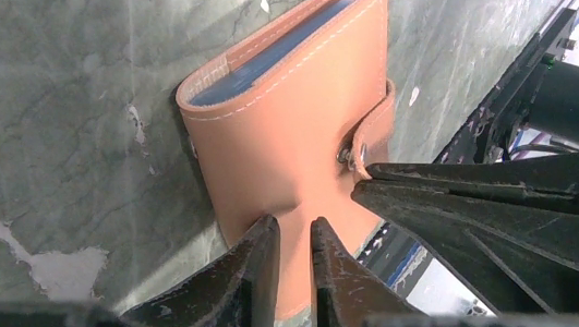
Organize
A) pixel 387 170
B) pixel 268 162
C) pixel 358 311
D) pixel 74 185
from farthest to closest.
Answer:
pixel 387 170 > pixel 268 162 > pixel 74 185 > pixel 358 311

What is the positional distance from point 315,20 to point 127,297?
3.84 inches

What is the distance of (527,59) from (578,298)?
302 mm

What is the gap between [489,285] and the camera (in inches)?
6.29

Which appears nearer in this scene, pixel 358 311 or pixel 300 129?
pixel 358 311

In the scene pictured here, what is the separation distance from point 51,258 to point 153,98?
4.4cm

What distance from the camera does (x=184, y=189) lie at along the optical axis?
135 millimetres

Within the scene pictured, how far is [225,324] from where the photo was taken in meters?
0.07

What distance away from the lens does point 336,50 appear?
0.13 meters

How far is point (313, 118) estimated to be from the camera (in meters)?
0.14

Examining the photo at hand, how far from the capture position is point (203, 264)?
155 mm

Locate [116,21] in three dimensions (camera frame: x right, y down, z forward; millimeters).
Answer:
(-36, -30, 100)

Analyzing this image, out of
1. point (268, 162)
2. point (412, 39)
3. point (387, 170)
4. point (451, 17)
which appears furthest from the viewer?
point (451, 17)

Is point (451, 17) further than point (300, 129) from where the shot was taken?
Yes

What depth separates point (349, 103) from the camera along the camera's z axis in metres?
0.15

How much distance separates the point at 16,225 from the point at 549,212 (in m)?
0.13

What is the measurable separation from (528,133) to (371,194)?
33.4 cm

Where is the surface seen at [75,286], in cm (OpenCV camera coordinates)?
(-5.3, 3.0, 11.9)

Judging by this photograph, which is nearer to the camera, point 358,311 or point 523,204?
point 358,311

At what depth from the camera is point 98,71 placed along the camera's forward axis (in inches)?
4.00

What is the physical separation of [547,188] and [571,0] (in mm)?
421

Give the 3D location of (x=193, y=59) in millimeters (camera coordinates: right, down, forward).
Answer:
(-24, -26, 120)

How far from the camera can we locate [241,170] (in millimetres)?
128
